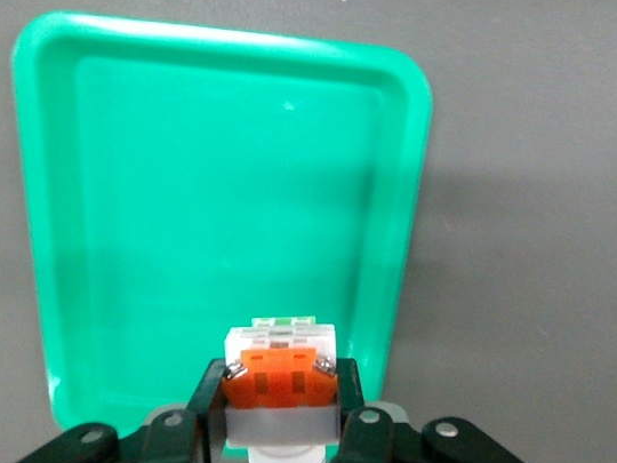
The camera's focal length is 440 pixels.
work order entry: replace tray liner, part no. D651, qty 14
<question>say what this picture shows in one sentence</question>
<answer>it's a view from a gripper's camera looking down at an empty green tray on a grey surface.</answer>
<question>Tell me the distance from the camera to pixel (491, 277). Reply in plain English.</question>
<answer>The depth is 0.355 m.</answer>
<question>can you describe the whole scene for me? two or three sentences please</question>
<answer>an empty green plastic tray with rounded corners lies on a plain grey surface. at the bottom of the view are the black arms of a gripper, with an orange and white piece between them.</answer>
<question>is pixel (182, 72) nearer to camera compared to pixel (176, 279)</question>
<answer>Yes.</answer>
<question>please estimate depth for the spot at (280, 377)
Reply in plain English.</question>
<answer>0.143 m, roughly.</answer>
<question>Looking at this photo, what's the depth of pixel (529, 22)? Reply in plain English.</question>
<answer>Approximately 0.294 m.</answer>
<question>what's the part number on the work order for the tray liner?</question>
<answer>the part number is D651.</answer>
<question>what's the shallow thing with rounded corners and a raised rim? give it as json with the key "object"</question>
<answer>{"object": "tray"}</answer>
